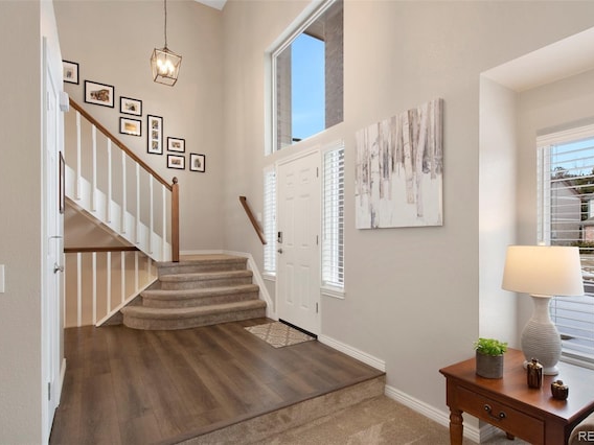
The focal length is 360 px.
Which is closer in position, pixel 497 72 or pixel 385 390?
pixel 497 72

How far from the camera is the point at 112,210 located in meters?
4.69

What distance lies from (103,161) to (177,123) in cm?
129

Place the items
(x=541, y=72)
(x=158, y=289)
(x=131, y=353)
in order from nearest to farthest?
(x=541, y=72) → (x=131, y=353) → (x=158, y=289)

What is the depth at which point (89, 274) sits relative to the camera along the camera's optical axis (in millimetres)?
4826

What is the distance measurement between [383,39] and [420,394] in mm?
2727

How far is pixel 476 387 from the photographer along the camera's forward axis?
177 cm

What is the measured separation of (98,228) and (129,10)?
11.1ft

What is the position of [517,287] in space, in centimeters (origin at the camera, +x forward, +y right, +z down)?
(180, 112, 33)

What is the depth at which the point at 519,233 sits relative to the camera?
2368mm

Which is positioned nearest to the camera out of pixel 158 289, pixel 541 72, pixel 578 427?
pixel 578 427

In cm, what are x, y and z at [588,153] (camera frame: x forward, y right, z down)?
(206, 171, -41)

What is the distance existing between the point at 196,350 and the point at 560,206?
3.21m

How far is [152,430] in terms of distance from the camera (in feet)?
6.99

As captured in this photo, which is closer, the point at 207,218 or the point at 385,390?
the point at 385,390

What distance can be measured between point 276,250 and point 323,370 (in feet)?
6.17

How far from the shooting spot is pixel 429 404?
2.49 metres

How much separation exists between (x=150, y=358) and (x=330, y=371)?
1.65 meters

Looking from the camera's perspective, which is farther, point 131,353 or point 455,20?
point 131,353

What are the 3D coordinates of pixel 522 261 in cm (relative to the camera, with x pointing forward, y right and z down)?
(181, 116, 20)

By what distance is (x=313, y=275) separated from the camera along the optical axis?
12.6 feet

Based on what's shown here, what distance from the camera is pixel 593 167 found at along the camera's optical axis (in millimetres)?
2038

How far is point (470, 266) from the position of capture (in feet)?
7.32
